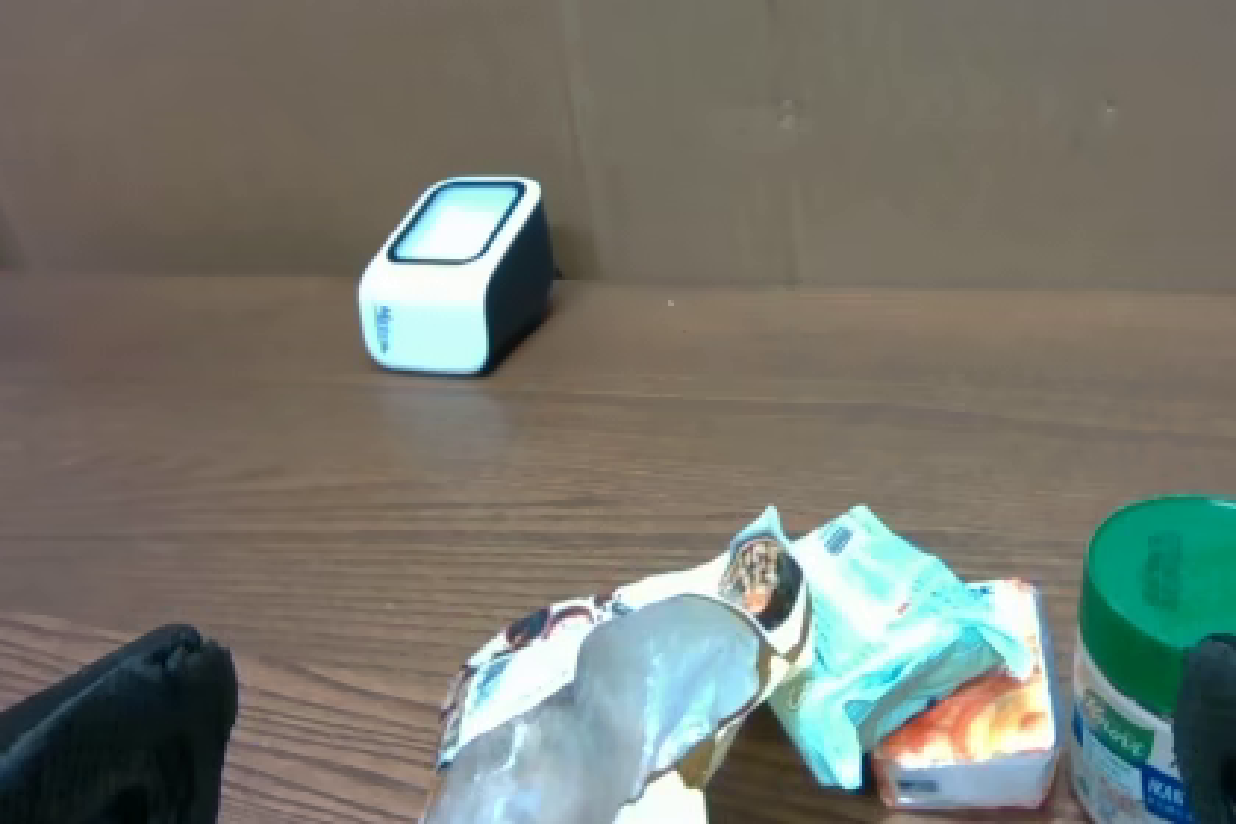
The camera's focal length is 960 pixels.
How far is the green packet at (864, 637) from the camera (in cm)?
29.5
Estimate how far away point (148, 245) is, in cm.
84.3
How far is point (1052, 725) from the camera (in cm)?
27.1
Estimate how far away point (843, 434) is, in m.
0.478
